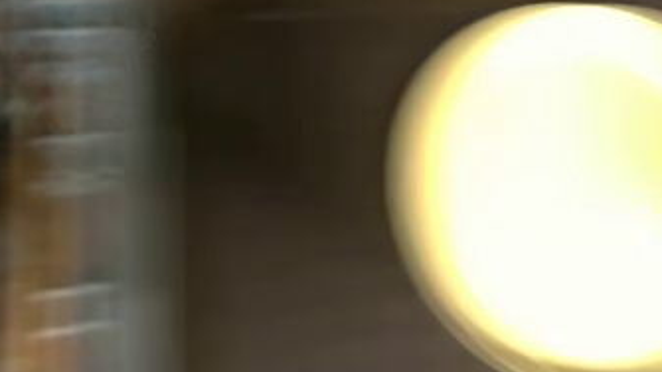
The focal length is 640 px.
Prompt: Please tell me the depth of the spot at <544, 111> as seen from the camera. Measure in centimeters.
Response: 32.7 centimeters.

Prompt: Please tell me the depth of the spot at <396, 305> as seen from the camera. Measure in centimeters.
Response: 29.0 centimeters.

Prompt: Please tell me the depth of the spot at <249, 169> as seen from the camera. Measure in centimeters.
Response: 29.4 centimeters.

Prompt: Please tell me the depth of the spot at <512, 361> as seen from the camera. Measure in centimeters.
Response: 29.0 centimeters.

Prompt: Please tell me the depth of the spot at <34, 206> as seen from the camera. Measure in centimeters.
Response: 26.3 centimeters.

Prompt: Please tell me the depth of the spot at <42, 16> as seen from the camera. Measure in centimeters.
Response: 28.6 centimeters.

